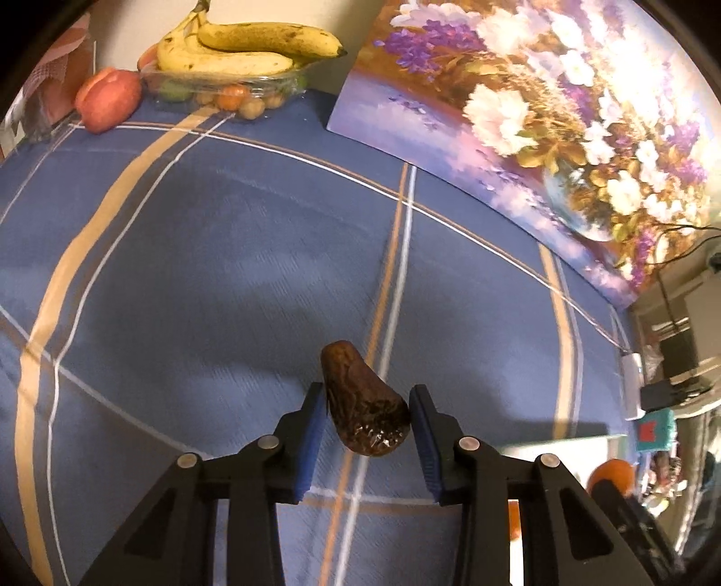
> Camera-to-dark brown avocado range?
10.0 cm.
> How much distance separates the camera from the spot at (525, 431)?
18.5 cm.
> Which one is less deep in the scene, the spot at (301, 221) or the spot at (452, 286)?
The spot at (301, 221).
